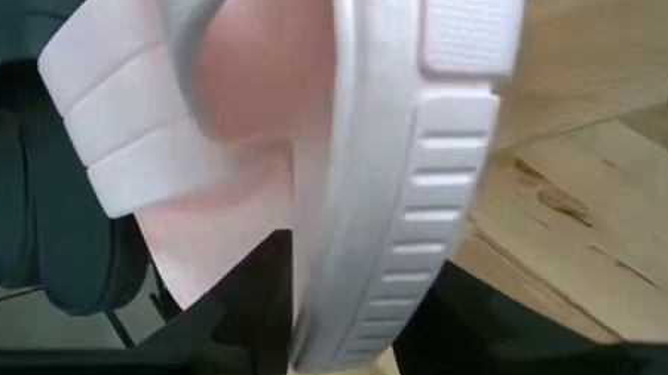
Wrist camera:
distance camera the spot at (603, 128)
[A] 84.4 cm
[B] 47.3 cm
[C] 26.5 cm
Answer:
C
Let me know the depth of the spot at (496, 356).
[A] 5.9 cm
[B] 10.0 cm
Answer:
A
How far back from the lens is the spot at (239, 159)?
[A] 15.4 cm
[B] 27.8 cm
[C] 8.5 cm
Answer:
A
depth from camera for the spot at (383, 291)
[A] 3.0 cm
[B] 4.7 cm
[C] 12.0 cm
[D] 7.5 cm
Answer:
D
